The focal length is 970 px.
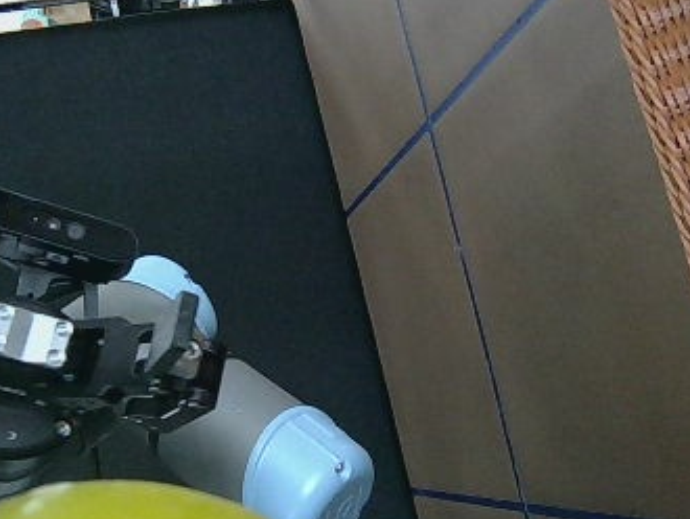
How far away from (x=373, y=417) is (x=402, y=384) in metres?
0.105

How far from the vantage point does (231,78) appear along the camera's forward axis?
4.664 feet

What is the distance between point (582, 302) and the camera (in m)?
0.764

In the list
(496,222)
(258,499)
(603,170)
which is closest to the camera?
(258,499)

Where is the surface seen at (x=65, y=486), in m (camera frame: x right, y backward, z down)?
(-0.038, -0.127, 0.030)

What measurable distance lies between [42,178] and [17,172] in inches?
1.36

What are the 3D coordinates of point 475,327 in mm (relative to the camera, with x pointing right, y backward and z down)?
(133, -990, 70)

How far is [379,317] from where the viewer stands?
4.365ft

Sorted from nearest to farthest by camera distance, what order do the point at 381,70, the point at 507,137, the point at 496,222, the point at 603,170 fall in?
the point at 603,170, the point at 507,137, the point at 496,222, the point at 381,70

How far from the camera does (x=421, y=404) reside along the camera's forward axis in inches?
48.27

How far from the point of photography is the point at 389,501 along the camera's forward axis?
53.21 inches

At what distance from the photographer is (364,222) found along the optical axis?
1307 millimetres

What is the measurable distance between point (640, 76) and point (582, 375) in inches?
12.98

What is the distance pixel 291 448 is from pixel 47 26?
3.136 ft

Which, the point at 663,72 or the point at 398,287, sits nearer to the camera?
the point at 663,72

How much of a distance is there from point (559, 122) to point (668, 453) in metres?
0.257

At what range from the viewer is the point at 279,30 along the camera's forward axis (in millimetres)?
1450

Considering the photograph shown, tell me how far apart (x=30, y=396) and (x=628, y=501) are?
1.589 feet

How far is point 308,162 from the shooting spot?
1.423 metres

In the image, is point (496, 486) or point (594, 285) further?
point (496, 486)

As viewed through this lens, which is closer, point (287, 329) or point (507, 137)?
point (507, 137)

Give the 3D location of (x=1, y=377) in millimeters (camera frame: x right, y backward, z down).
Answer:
(-164, -454, 56)

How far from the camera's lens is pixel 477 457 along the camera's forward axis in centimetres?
105.5
